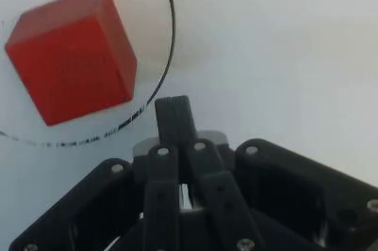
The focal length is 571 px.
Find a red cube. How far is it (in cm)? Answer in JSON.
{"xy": [73, 53], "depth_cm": 27.0}
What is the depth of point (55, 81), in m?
0.280
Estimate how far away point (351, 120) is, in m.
0.339
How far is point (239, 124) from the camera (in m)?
0.347
